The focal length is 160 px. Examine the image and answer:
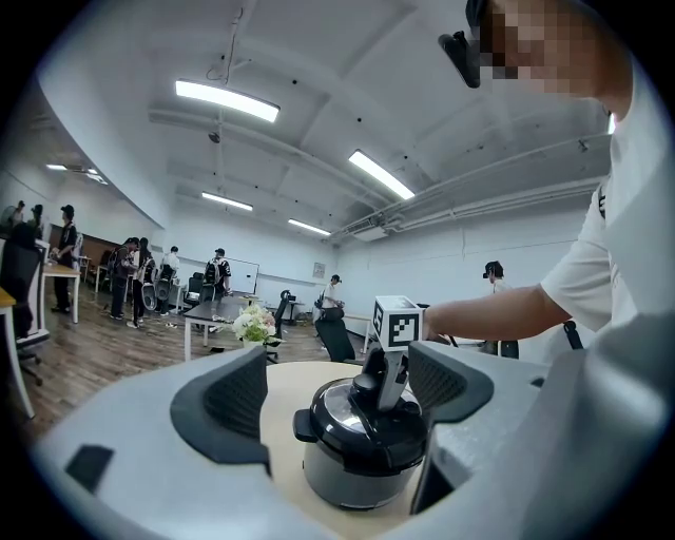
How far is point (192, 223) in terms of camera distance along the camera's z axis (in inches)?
140.75

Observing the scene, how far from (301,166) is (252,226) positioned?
2843mm

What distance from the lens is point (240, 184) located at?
3.301m

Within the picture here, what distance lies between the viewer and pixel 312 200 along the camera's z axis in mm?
4004

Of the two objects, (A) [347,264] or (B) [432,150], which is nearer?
(B) [432,150]

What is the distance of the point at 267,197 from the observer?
12.611 feet

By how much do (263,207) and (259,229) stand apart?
2.487 ft

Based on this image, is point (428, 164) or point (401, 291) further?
point (401, 291)

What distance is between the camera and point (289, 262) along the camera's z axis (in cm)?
516.7

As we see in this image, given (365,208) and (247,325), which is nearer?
(247,325)

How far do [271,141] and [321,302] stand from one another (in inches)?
136.99

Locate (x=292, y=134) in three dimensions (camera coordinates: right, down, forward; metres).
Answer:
(-0.789, -2.300, 2.200)

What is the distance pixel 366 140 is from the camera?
225.8cm

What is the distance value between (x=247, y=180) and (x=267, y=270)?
8.696 feet

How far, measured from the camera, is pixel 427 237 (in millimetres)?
3333

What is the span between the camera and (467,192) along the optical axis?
252.2cm

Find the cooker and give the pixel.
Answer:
[358,459]

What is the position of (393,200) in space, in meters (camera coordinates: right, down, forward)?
(1.335, -1.633, 3.571)
